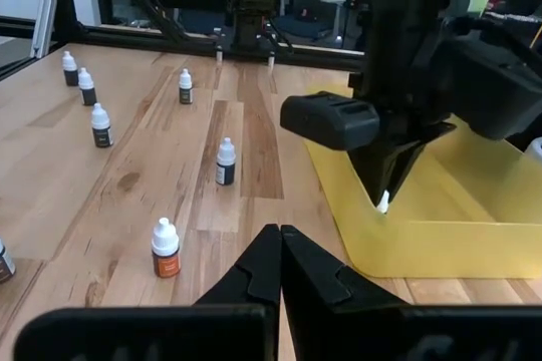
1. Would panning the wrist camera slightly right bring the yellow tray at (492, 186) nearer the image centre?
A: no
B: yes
B: yes
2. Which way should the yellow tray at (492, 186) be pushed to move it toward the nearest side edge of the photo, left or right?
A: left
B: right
B: right
